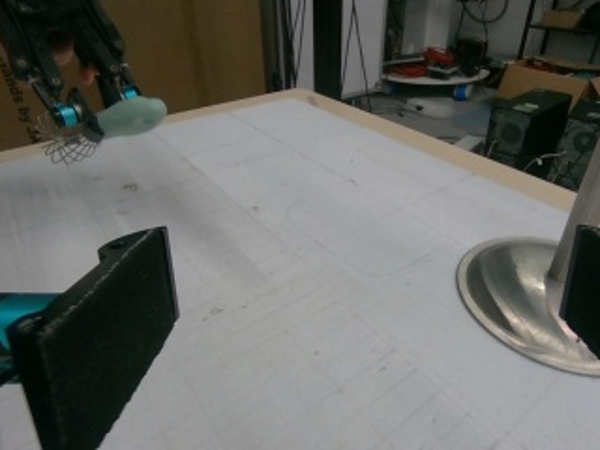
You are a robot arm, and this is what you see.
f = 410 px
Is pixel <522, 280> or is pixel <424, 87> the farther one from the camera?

Pixel <424, 87>.

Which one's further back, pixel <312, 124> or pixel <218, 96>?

Pixel <218, 96>.

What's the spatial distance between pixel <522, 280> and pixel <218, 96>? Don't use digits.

Two hundred centimetres.

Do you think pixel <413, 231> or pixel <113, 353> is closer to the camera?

Pixel <113, 353>.

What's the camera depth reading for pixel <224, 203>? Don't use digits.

Forty-four centimetres.

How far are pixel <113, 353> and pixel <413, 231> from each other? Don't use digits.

Thirty-four centimetres.

